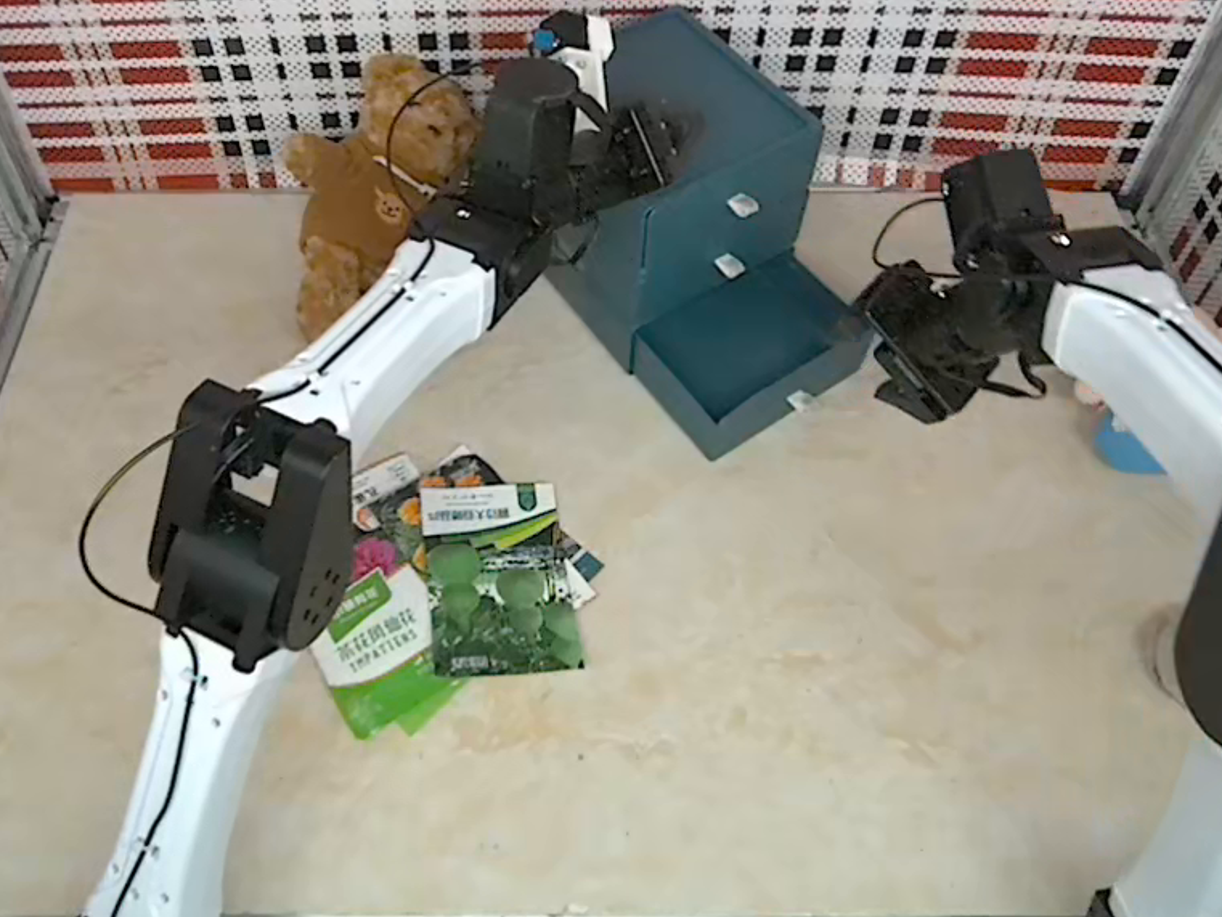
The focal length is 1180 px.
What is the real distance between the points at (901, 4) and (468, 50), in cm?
41.9
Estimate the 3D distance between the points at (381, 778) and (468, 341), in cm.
35.8
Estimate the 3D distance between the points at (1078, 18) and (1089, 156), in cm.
18.1
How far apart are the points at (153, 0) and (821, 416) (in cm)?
73.0
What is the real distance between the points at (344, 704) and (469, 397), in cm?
30.2
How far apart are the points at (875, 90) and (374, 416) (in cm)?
76.8
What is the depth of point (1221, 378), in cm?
57.2
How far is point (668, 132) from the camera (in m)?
0.937
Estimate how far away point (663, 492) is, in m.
1.025
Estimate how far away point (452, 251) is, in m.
0.736
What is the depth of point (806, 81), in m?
1.200
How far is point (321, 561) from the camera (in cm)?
60.2
